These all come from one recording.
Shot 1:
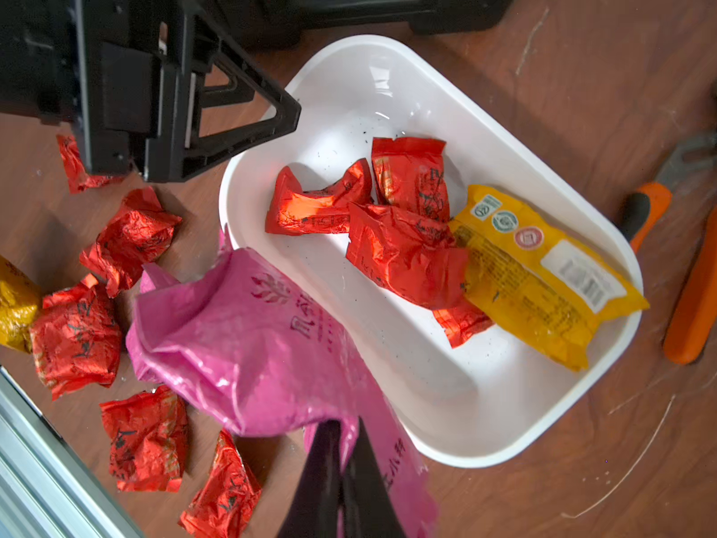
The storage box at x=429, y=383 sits 24.5 centimeters from the camera.
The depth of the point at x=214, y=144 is 14.0 centimeters.
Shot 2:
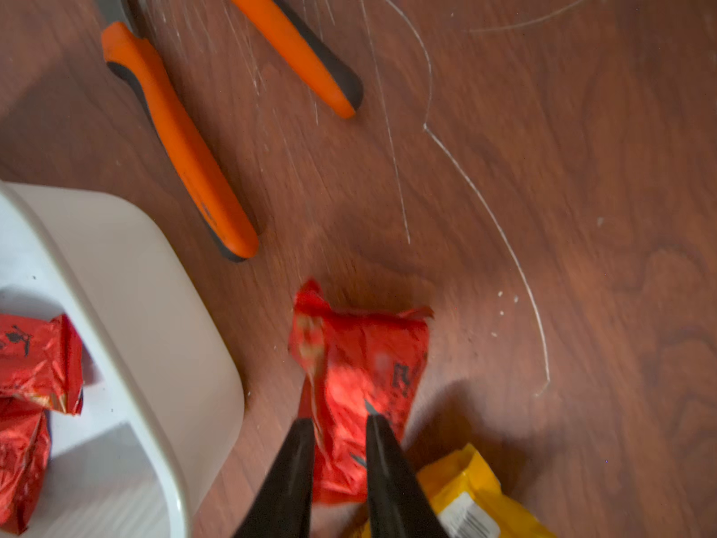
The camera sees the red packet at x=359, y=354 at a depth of 10.6 centimeters.
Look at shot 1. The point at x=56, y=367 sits 23.5 centimeters from the camera.
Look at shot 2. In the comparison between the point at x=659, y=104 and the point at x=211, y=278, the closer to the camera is the point at x=659, y=104.
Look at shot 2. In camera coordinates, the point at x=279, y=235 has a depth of 13.5 centimeters.
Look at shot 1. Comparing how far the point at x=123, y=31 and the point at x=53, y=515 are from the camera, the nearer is the point at x=123, y=31.
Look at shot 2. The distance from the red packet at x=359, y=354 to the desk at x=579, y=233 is 9.1 centimeters.
